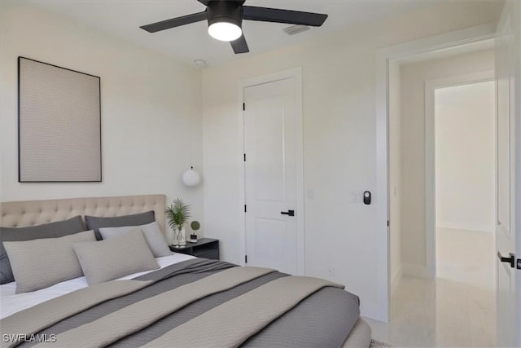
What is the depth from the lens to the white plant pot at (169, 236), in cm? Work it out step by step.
Edges: (168, 228), (171, 244)
Real span parallel to the image plane ≈ 20.2 cm
Span in pixels = √((171 - 168)² + (244 - 228)²) = 16 px
Focal length ≈ 310 px
Depth = focal length · real span / span in pixels = 310 · 20.2 / 16 = 391.4 cm
